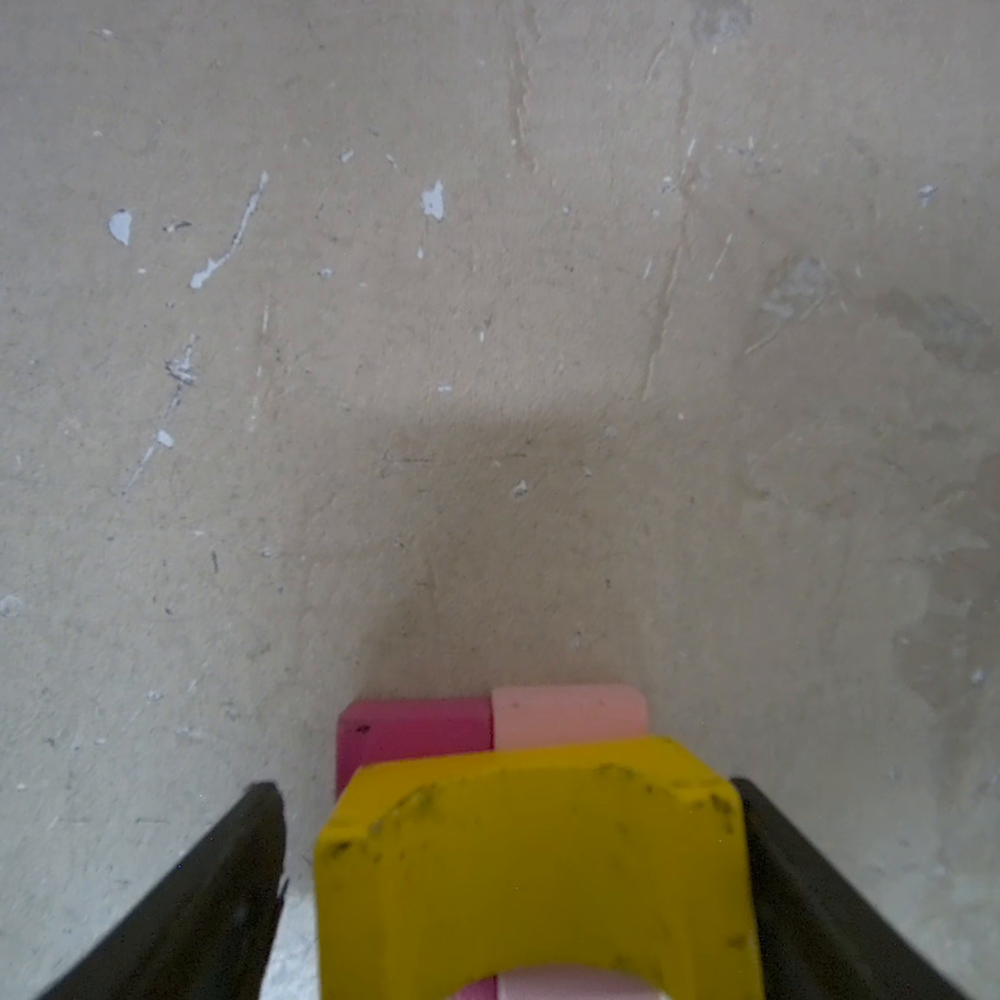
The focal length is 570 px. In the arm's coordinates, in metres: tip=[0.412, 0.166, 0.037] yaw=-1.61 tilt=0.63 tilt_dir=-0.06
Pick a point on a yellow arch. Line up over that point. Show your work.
Yellow arch: at (531, 865)
Where the gripper would land: (492, 818)
Gap right in the picture ~ 0.005 m
Gap up in the picture ~ -0.002 m
Picture right, in the arm's axes = (cos(yaw), sin(yaw)) = (cos(-1.61), sin(-1.61)) = (-0.039, -0.999)
Picture up, in the arm's axes = (-sin(yaw), cos(yaw)) = (0.999, -0.039)
Move = gap right * picture right + gap up * picture up = 0.005 * (-0.039, -0.999) + (-0.002) * (0.999, -0.039) = (-0.002, -0.005) m
Target = tip + move = (0.412, 0.166) + (-0.002, -0.005) = (0.410, 0.161) m
Length of the move = sqrt((-0.002)**2 + (-0.005)**2) = 0.005 m
Lined up before moving (within 0.02 m)? 0.005 < 0.02, so yes
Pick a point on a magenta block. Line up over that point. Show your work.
Magenta block: at (409, 733)
Where the gripper would land: (492, 818)
Gap right in the picture ~ -0.015 m
Gap up in the picture ~ 0.011 m
Picture right, in the arm's axes = (cos(yaw), sin(yaw)) = (cos(-1.61), sin(-1.61)) = (-0.039, -0.999)
Picture up, in the arm's axes = (-sin(yaw), cos(yaw)) = (0.999, -0.039)
Move = gap right * picture right + gap up * picture up = -0.015 * (-0.039, -0.999) + 0.011 * (0.999, -0.039) = (0.012, 0.015) m
Target = tip + move = (0.412, 0.166) + (0.012, 0.015) = (0.424, 0.181) m
Length of the move = sqrt(0.012**2 + 0.015**2) = 0.019 m
Lined up before moving (within 0.02 m)? 0.019 < 0.02, so yes
